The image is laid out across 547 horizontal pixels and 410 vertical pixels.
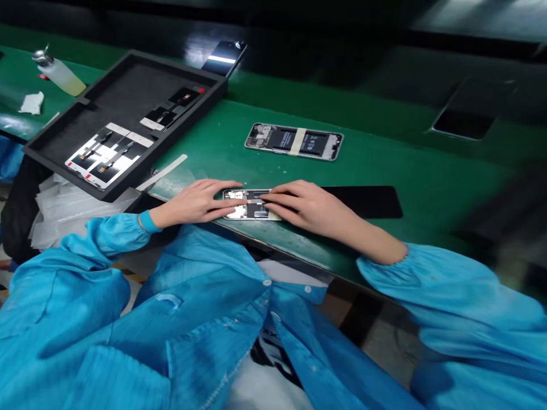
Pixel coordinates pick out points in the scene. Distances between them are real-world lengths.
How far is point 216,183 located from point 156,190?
0.14 m

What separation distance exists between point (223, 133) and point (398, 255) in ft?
1.25

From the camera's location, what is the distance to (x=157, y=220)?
258 mm

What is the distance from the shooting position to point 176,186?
0.32 metres

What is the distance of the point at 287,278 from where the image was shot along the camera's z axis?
1.746ft

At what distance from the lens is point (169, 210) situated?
0.885ft

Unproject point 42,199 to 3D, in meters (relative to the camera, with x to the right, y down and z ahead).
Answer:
(-0.696, -0.021, 0.327)

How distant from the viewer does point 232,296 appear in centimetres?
31.1

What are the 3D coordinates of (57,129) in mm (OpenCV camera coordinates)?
(-487, -244, 253)

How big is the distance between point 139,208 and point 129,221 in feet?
0.32

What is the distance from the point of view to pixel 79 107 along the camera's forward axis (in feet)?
0.89

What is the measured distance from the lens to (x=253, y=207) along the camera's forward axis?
342 millimetres

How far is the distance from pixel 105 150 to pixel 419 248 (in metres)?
0.56

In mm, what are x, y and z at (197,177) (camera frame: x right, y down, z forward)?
(-147, -76, 336)

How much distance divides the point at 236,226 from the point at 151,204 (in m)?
0.20

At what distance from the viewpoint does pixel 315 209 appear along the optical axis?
0.940 ft

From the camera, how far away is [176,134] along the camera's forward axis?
345 millimetres
